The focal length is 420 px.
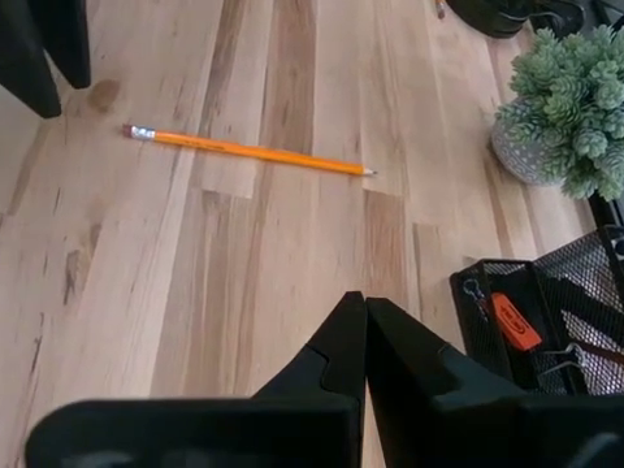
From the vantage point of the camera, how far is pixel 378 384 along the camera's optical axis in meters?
0.086

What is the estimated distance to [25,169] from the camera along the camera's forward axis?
254 millimetres

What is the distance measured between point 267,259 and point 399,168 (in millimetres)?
151

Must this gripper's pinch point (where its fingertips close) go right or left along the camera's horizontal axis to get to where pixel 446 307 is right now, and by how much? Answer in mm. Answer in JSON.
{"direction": "right", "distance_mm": 88}

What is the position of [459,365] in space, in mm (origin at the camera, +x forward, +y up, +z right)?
(66, -21, 23)

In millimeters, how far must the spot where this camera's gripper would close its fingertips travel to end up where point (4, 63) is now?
157

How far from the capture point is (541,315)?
12.28 inches

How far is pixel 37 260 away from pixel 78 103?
0.112m

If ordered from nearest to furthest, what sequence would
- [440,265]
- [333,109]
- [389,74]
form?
[440,265] → [333,109] → [389,74]

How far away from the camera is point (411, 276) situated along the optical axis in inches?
12.53

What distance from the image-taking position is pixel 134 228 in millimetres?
262

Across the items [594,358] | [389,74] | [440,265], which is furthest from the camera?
[389,74]

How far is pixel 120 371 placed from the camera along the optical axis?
0.743 feet

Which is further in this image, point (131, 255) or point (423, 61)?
point (423, 61)

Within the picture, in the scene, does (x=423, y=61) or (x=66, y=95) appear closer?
(x=66, y=95)

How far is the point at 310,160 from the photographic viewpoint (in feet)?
1.071

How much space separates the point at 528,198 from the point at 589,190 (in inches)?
2.32

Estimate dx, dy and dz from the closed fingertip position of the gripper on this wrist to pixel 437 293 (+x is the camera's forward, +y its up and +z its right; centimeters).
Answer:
(21.1, -2.6, 8.1)

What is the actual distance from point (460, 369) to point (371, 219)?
0.266 m

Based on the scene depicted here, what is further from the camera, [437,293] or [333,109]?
[333,109]

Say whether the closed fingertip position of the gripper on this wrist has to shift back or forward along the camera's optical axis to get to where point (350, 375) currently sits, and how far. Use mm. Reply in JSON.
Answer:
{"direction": "back", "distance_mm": 44}

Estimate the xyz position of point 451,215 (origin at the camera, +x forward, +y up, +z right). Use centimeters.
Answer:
(36.1, 1.6, 12.1)

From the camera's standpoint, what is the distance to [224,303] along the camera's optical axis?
0.856 feet

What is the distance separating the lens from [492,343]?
29.4 cm

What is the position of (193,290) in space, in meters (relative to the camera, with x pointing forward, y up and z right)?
(0.258, -0.034, -0.071)

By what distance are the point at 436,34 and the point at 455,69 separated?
1.99 inches

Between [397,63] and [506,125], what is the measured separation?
0.128 metres
